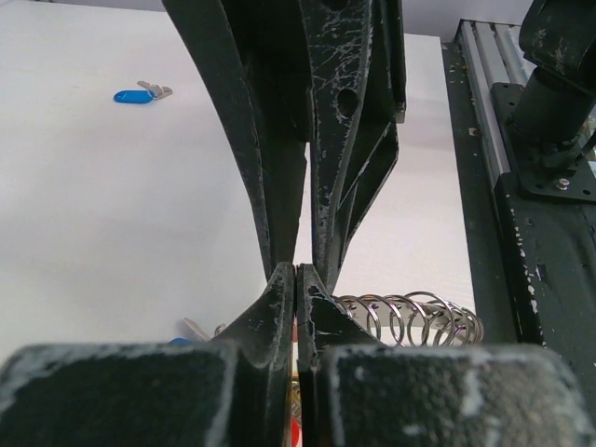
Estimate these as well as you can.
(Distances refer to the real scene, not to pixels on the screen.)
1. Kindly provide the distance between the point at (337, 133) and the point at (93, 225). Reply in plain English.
Close to 10.5 inches.
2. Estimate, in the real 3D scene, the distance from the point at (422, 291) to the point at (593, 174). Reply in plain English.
roughly 8.7 inches
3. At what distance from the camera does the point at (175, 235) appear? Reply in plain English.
Looks like 12.8 inches.
